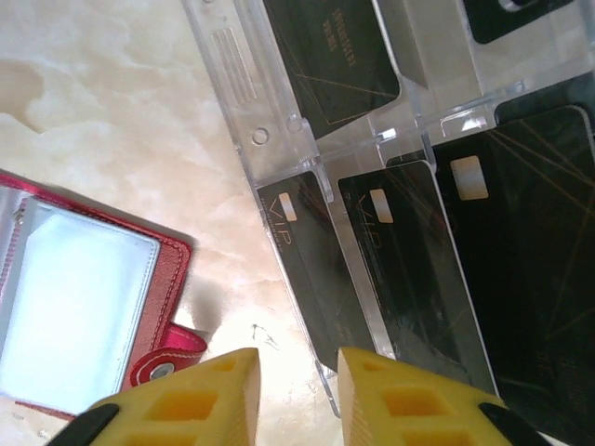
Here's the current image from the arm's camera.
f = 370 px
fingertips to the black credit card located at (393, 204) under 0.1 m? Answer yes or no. Yes.
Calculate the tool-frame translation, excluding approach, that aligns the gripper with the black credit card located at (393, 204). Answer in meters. Right by 0.028 m; up by 0.031 m.
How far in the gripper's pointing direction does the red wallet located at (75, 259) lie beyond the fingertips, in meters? 0.078 m.
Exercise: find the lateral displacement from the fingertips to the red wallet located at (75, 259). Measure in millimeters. Left by 104 mm.
